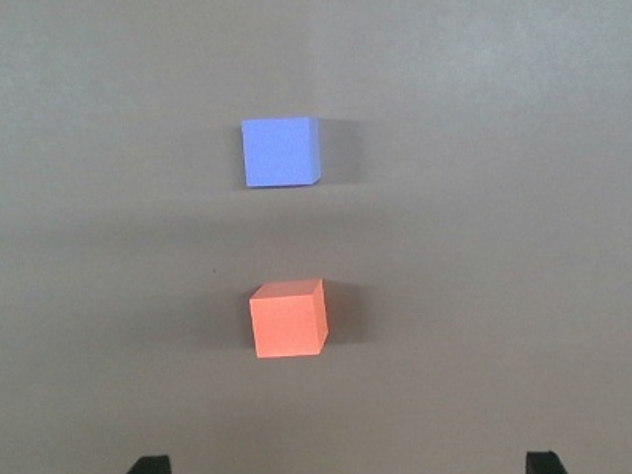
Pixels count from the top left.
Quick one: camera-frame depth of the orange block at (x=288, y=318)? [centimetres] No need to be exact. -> 58 centimetres
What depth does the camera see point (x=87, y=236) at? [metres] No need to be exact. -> 0.66 metres
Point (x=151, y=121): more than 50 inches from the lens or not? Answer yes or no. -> no
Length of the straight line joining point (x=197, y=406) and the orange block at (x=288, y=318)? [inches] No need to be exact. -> 7 inches
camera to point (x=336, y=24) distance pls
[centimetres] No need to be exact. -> 57 centimetres
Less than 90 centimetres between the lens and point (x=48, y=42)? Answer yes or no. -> yes
